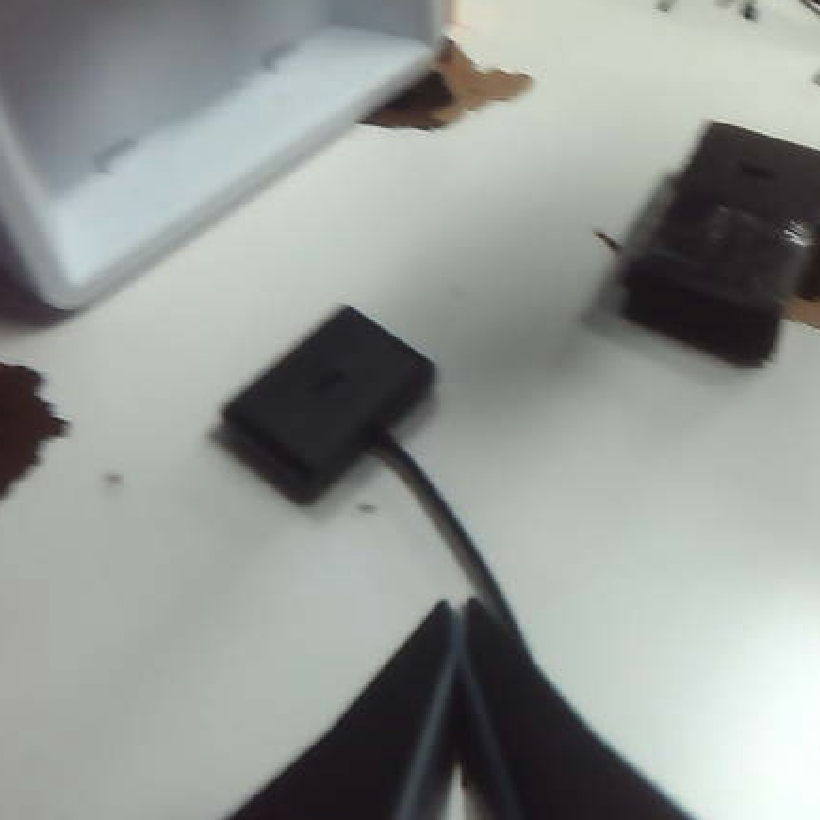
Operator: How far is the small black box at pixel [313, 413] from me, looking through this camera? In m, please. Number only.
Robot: 0.333
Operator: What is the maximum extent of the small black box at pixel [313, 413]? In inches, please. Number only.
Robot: 3.0
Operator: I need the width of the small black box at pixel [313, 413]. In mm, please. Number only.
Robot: 51
